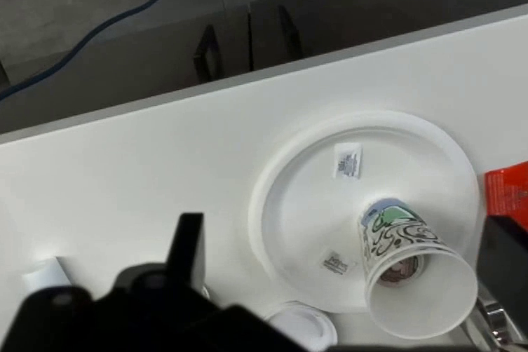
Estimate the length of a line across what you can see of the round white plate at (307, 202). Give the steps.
Actual size ≈ 22.3 cm
Edge pixels: (262, 263), (459, 147)
Size in pixels = √((459 − 262)² + (263 − 147)²) = 229 px
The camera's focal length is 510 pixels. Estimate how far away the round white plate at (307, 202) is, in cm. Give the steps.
Depth = focal length × actual size / size in pixels = 510 × 22.3 / 229 = 49.7 cm
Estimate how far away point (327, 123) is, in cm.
47.6
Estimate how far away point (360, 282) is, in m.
0.55
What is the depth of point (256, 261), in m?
0.55
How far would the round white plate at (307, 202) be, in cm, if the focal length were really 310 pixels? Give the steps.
Depth = focal length × actual size / size in pixels = 310 × 22.3 / 229 = 30.2 cm
